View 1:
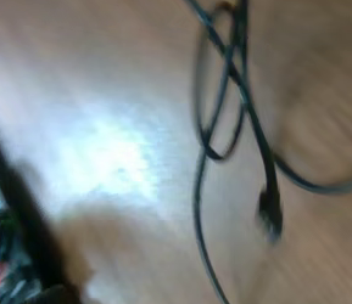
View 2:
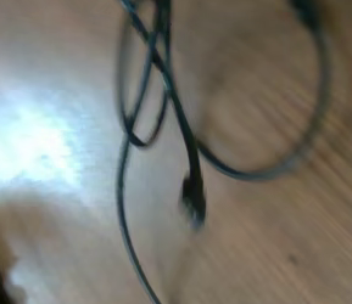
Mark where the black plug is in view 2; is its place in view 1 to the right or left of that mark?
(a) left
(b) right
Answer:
(b) right
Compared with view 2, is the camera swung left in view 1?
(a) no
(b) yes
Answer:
(b) yes
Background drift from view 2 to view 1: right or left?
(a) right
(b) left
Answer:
(a) right
